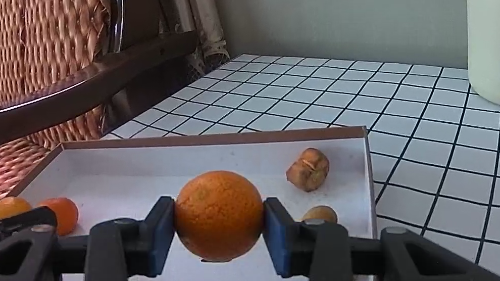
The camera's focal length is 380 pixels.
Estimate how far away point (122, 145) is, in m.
0.385
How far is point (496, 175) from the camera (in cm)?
25.8
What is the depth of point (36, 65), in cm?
90.7
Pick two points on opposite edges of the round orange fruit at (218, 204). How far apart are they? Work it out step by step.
Physical size: about 3.3 cm
Opposite edges: (218, 171), (218, 261)
Size in the image = 261 - 171 = 90 px
